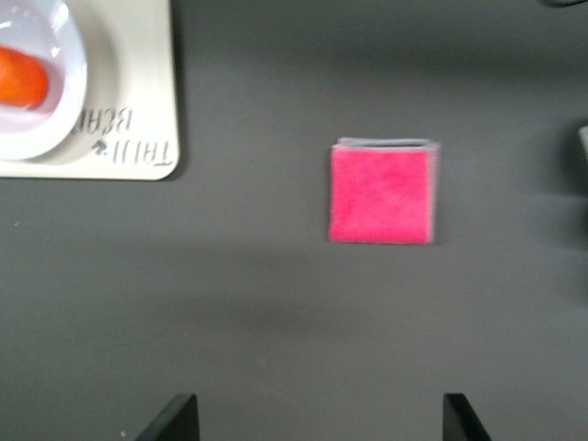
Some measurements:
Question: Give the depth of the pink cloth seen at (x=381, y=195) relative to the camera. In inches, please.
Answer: Its depth is about 19.3 in.

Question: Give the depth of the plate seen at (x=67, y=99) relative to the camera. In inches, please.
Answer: Its depth is about 19.4 in.

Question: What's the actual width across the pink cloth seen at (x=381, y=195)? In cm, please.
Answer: 12.3 cm

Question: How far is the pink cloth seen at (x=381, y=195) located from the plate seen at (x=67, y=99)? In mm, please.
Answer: It's about 389 mm.

